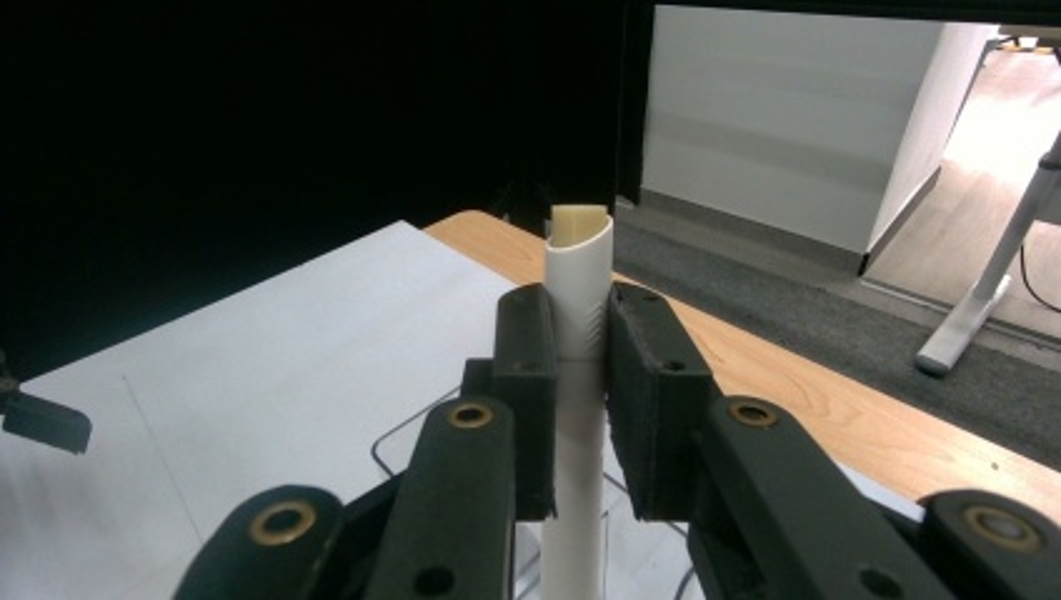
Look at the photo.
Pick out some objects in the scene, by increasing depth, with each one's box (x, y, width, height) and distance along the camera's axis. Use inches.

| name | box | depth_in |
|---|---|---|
| white paper sheet | [0, 222, 513, 378] | 16.5 |
| gray metal table leg | [916, 132, 145, 243] | 48.9 |

